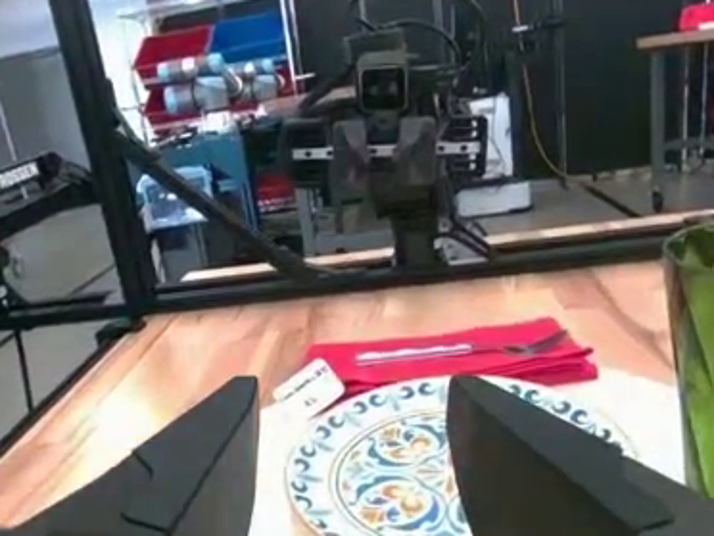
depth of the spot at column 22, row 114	451.5 cm
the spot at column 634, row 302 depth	63.4 cm
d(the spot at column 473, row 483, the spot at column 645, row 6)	477.5 cm
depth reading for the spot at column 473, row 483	9.5 cm
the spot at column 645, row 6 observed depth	419.1 cm
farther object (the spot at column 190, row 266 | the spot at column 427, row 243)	the spot at column 190, row 266
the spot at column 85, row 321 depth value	79.9 cm
